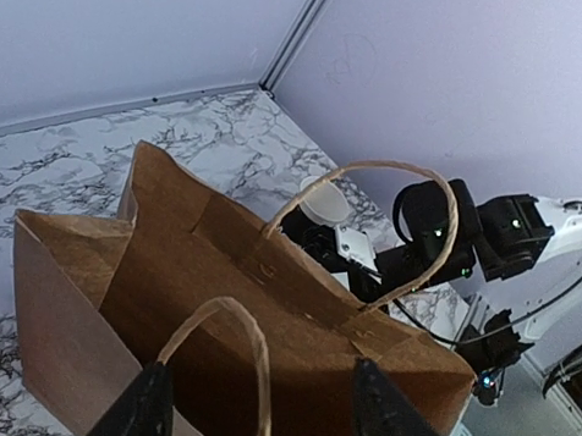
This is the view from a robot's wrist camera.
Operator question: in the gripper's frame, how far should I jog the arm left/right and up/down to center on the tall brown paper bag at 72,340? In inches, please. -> left: 3.8 inches; down: 2.9 inches
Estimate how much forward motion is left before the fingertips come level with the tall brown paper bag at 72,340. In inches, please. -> 2.7 inches
